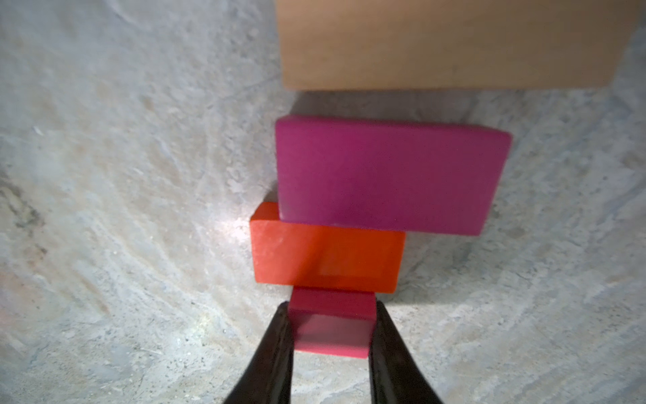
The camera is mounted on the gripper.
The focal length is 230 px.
Input: How far is the surface at x=433, y=28 located from the surface at x=460, y=329?
Output: 116 millimeters
Input: What's the 3D distance the surface at x=79, y=290 to the surface at x=184, y=53?
Output: 114 millimeters
Input: Would you say the surface at x=545, y=21 or the surface at x=104, y=359 is farther from the camera?
Output: the surface at x=104, y=359
Input: Any idea how far the surface at x=545, y=21 is from the surface at x=353, y=272?
Output: 81 millimeters
Input: Can you tell how far the surface at x=79, y=290 is from the camera?
Output: 105 millimeters
Input: Give me the depth of the surface at x=433, y=28.
Output: 53 millimeters
